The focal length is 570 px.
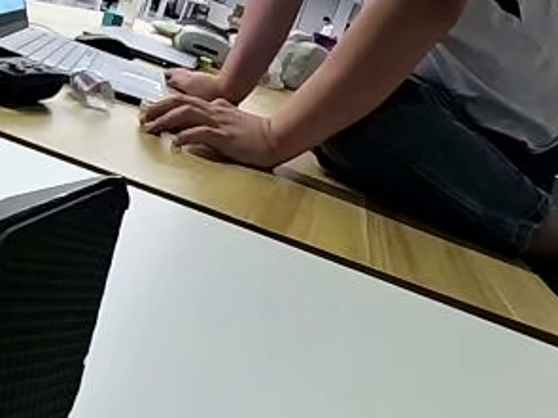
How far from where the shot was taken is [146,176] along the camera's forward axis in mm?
538

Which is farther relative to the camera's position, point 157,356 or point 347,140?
point 347,140

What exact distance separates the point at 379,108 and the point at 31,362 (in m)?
0.681

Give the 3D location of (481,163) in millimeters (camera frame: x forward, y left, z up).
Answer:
(710, -260, 57)

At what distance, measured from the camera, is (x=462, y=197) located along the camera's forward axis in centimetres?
69.5

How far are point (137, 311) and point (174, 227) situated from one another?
0.125 metres

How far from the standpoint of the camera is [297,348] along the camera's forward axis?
1.113 ft

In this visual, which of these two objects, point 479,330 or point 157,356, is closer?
point 157,356

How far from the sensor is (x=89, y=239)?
9.3 centimetres

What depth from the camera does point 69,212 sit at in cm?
8.7

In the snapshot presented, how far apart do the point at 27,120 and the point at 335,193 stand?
33.5 cm

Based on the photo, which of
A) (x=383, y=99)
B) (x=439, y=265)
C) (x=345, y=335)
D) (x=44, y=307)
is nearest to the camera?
(x=44, y=307)

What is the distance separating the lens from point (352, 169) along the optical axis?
751 mm

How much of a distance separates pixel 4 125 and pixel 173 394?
37.3 centimetres

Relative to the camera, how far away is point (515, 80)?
32.81 inches

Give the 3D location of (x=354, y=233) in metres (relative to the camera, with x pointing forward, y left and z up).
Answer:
(0.572, -0.076, -0.024)

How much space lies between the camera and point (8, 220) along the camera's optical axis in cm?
7.7

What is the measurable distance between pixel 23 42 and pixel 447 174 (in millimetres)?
647

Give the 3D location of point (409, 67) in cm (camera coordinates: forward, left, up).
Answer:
(69.9, -16.4, 17.9)

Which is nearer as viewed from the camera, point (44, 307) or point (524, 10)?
point (44, 307)

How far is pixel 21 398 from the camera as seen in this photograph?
0.079 metres

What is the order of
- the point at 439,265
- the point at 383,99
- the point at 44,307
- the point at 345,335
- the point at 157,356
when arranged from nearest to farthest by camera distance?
1. the point at 44,307
2. the point at 157,356
3. the point at 345,335
4. the point at 439,265
5. the point at 383,99

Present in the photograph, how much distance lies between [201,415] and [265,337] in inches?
3.24
